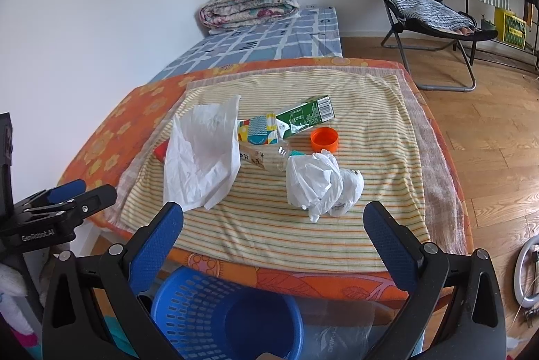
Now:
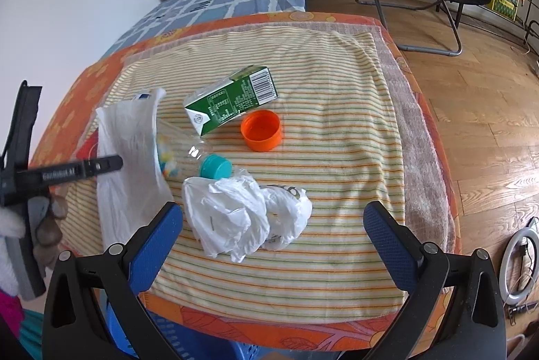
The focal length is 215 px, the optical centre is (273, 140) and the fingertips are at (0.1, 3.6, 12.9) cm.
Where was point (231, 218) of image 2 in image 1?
[325, 174]
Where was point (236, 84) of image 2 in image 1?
[309, 105]
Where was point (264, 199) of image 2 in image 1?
[339, 170]
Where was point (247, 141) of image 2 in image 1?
[314, 146]
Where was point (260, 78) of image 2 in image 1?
[324, 103]
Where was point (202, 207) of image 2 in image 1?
[304, 170]
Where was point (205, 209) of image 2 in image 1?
[306, 171]
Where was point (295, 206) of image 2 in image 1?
[355, 178]
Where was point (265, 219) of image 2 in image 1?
[341, 180]
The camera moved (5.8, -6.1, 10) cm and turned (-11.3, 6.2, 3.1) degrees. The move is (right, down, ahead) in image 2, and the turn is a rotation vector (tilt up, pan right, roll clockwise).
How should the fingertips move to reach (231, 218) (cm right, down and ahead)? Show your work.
Same point in image 1: (325, 174)
Lens distortion: small
With the camera's turn undone = (325, 174) rotated by (11.3, -6.2, -3.1) degrees = (301, 129)
Parallax in y = 129 − 218 = -89 px
Pixels from centre = 129 − 140 = -11 px
Depth = (focal length × move down − pixels from centre × move ahead) ÷ parallax = (215 × (-6.1) − (-11) × 10) ÷ (-89) = (-1311.5 − (-110)) ÷ (-89) = -1201.5 ÷ (-89) = 13.5 cm
Right of the camera ≈ -2.8 cm
Down from the camera ≈ 5.2 cm
Offset = (right, down, depth) − fingertips = (-2.8, 5.2, 13.5) − (0.1, 3.6, 12.9) = (-2.9, 1.6, 0.6) cm
Between the fingers? maybe
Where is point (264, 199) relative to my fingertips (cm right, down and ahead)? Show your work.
Same point in image 1: (339, 170)
Lens distortion: small
With the camera's turn undone = (339, 170) rotated by (11.3, -6.2, -3.1) degrees = (314, 124)
Parallax in y = 124 − 199 = -75 px
Pixels from centre = 124 − 140 = -16 px
Depth = (focal length × move down − pixels from centre × move ahead) ÷ parallax = (215 × (-6.1) − (-16) × 10) ÷ (-75) = (-1311.5 − (-160)) ÷ (-75) = -1151.5 ÷ (-75) = 15.4 cm
Right of the camera = (x − centre x) × depth ÷ focal length = (264 − 273) × 15.4 ÷ 215 = -0.6 cm
Down from the camera = (y − centre y) × depth ÷ focal length = (199 − 140) × 15.4 ÷ 215 = 4.2 cm
Offset = (right, down, depth) − fingertips = (-0.6, 4.2, 15.4) − (0.1, 3.6, 12.9) = (-0.7, 0.6, 2.5) cm
Between the fingers? no
